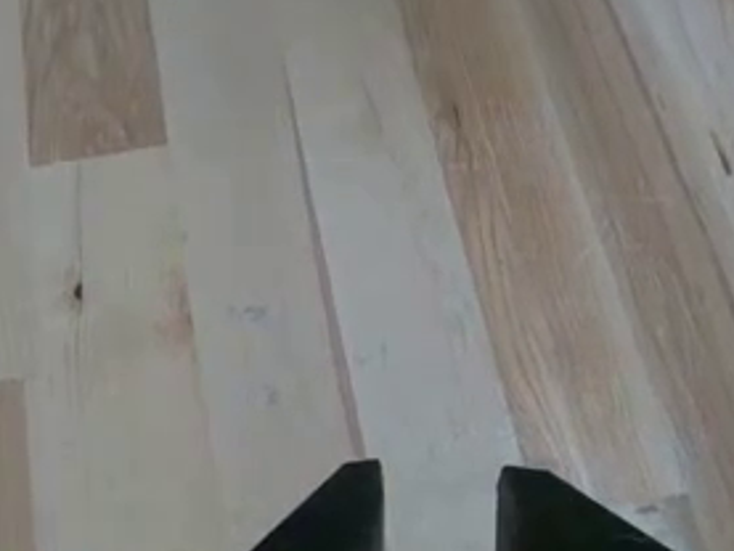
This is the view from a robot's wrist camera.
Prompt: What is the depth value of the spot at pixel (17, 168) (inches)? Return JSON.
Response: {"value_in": 11.4}

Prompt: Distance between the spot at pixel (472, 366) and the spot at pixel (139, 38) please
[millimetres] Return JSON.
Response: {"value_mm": 169}

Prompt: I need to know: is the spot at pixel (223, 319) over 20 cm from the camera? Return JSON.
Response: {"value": true}

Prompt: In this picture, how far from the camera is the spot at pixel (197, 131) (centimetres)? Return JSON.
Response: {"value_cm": 29.6}

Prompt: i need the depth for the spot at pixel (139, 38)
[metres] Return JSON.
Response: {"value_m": 0.314}

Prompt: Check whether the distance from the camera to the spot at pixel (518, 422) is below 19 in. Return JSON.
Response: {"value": true}

